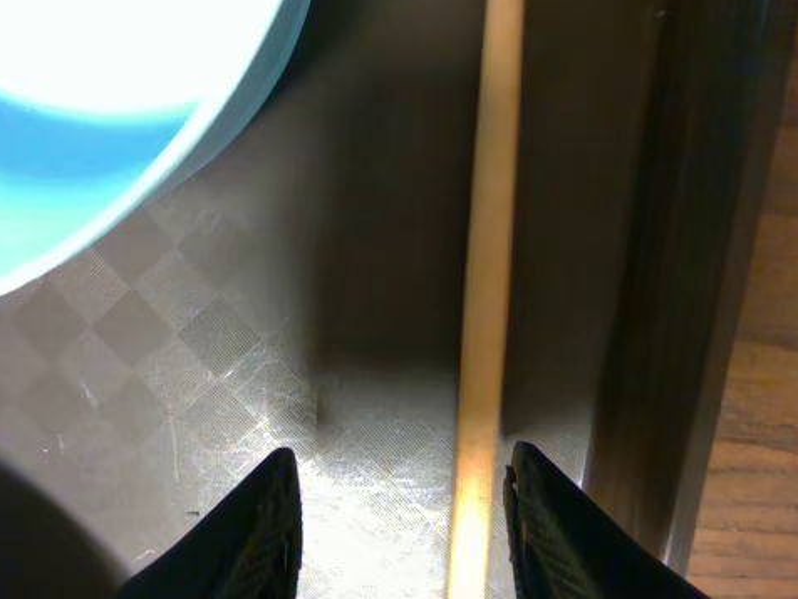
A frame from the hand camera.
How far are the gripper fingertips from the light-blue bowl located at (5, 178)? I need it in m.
Approx. 0.088 m.
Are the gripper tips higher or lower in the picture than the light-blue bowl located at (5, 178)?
Lower.
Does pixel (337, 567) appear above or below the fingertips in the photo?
Below.
